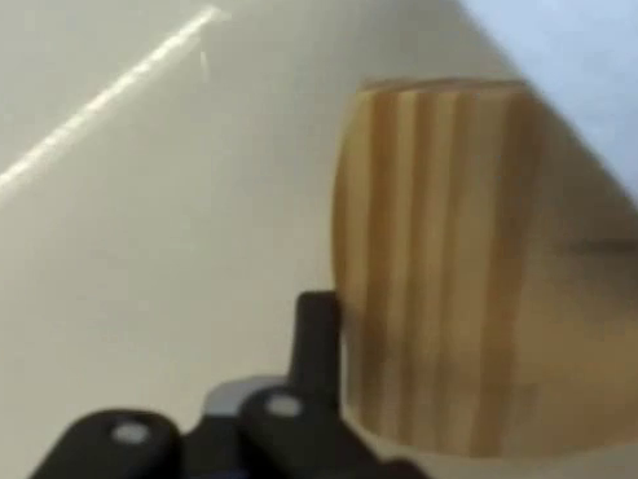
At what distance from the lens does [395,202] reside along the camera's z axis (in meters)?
0.153

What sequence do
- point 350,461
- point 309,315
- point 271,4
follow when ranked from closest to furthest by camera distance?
point 350,461, point 309,315, point 271,4

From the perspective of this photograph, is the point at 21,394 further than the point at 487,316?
Yes

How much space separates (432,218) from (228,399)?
0.147 feet

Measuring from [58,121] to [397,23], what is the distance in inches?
2.71

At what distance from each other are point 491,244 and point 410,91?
1.11 inches

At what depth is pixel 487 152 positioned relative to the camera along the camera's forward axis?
148 millimetres

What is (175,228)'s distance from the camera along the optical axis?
0.648 feet

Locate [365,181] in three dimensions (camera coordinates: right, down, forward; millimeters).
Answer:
(8, -9, 153)

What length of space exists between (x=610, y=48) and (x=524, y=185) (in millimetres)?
26

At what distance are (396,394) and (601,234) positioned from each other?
1.75 inches

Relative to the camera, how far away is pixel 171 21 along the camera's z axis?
181 millimetres

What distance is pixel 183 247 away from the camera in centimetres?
20.0

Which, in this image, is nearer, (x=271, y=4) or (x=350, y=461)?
(x=350, y=461)

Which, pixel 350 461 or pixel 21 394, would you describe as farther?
pixel 21 394

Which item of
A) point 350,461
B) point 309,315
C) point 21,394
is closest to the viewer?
point 350,461

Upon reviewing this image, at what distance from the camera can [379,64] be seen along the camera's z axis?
184mm

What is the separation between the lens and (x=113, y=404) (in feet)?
0.706

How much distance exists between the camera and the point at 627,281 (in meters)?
0.155

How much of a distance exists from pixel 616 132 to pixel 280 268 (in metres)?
0.085

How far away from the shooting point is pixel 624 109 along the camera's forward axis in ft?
0.449

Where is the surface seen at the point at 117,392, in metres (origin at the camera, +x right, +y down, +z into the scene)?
(-0.045, 0.035, 0.214)

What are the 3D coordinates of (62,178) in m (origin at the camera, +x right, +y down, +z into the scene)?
(-0.052, -0.012, 0.193)
